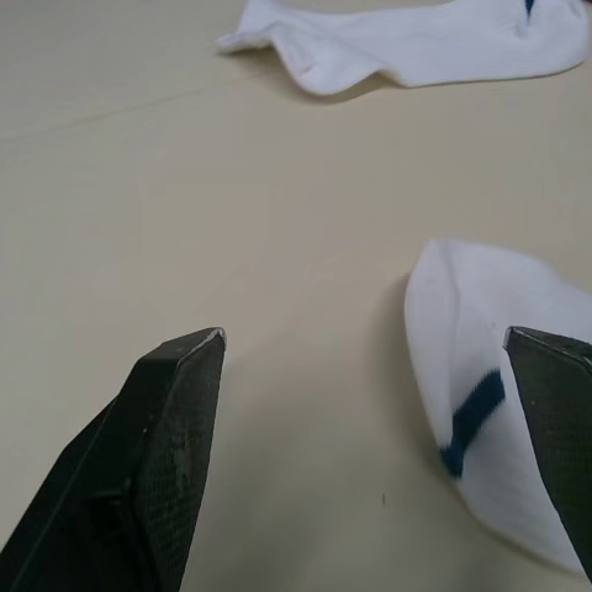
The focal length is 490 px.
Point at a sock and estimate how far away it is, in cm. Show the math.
Location: (461, 40)
Endpoints: (220, 47), (586, 47)
Apparent span = 586 - 220 = 366 px
Real span ≈ 23.2 cm
Distance from the camera = focal length · real span / apparent span = 490 · 23.2 / 366 = 31.1 cm
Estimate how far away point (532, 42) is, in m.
0.32
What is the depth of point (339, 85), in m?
0.26
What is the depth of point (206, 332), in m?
0.10
